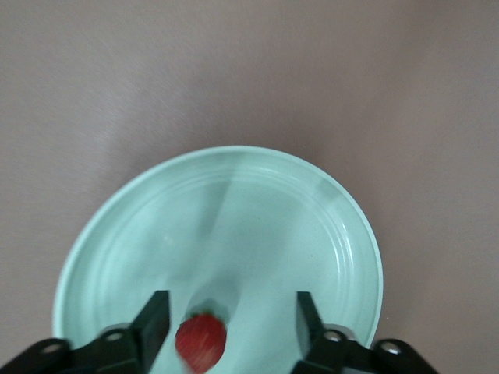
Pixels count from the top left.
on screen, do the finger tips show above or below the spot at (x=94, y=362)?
Above.
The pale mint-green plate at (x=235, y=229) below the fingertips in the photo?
No.
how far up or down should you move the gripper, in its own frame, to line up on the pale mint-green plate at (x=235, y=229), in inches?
Up 1.3 inches.
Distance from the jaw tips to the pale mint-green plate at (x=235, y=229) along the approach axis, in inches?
Approx. 1.3 inches.
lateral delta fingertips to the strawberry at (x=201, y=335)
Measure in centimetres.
Left 1.9 centimetres.
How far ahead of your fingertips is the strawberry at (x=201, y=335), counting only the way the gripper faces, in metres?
Approx. 0.006 metres.
